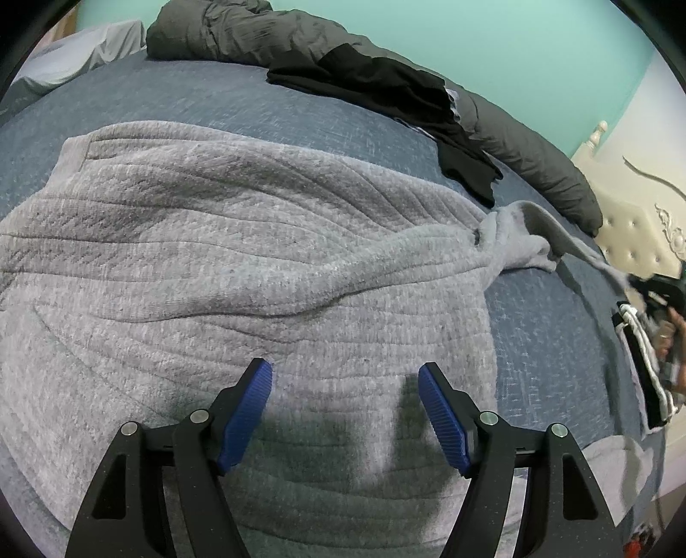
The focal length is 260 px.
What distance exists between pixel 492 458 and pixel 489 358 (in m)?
0.09

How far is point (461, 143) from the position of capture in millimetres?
498

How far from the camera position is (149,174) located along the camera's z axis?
3.97 inches

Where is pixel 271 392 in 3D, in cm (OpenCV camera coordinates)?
(-3.3, 4.6, 10.9)

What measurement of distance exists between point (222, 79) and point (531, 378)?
629 millimetres

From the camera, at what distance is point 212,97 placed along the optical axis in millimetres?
267

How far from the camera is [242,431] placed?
0.07 m

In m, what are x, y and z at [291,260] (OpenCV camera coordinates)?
(-0.028, -0.016, 0.136)

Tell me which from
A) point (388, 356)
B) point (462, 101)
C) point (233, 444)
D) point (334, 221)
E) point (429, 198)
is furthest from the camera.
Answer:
point (462, 101)

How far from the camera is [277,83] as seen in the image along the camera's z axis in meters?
0.38

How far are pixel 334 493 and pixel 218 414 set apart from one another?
2.63 inches

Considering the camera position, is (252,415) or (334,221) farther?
(334,221)

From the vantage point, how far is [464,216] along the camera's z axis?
0.21 metres

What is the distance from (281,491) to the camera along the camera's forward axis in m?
0.09

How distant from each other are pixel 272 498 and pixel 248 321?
0.267 ft

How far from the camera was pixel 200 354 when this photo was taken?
0.334 feet

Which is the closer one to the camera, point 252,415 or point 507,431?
point 507,431

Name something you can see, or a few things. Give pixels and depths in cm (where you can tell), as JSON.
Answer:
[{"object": "black garment", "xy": [412, 98], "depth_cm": 43.1}, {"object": "tufted headboard", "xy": [639, 231]}, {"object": "large grey knit sweater", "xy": [240, 274], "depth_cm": 11.8}, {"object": "black-and-white folded garment", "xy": [639, 352]}, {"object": "blue bedspread", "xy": [240, 103], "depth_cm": 27.7}, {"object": "dark grey duvet roll", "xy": [536, 159], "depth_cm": 61.4}]
